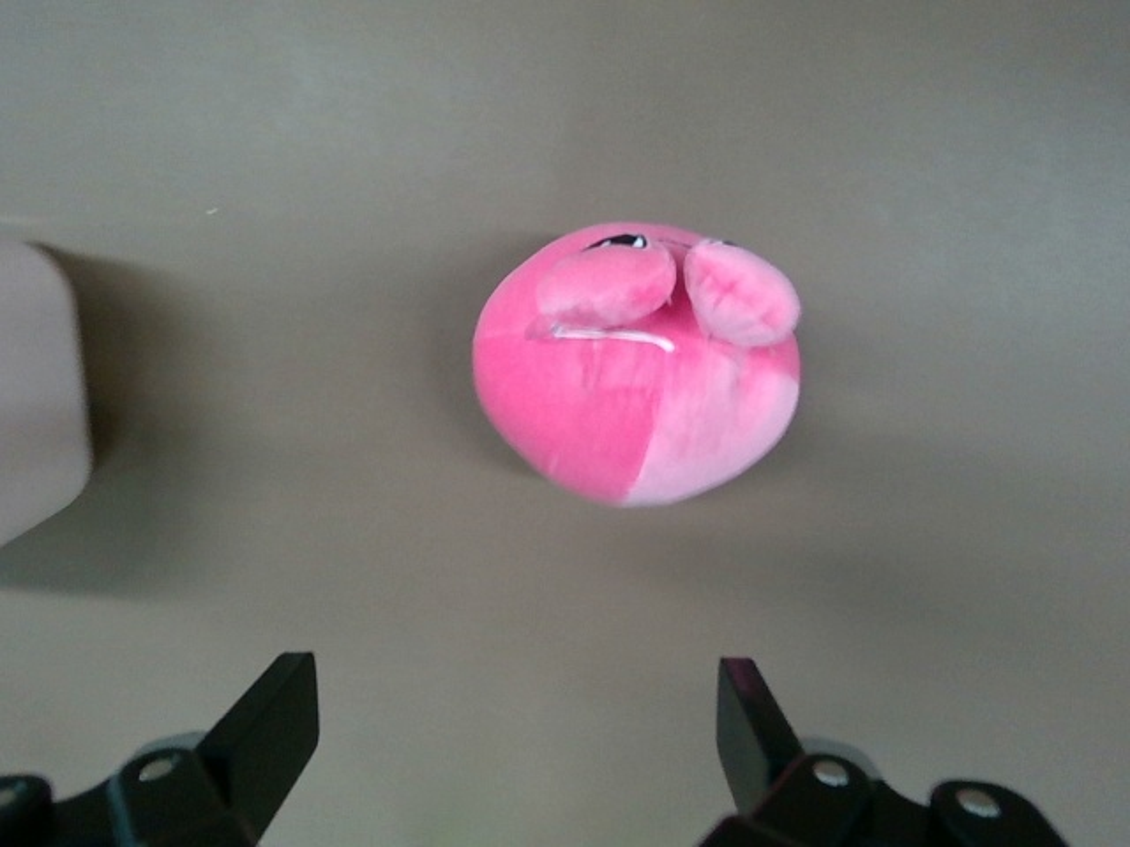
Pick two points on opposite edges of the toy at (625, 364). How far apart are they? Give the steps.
Real span ≈ 18.2 cm
Edges: (472, 364), (800, 364)
Span in the image = 800 - 472 = 328 px
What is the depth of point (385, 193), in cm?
43.8
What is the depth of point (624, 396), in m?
0.343
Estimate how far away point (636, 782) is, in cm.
55.0
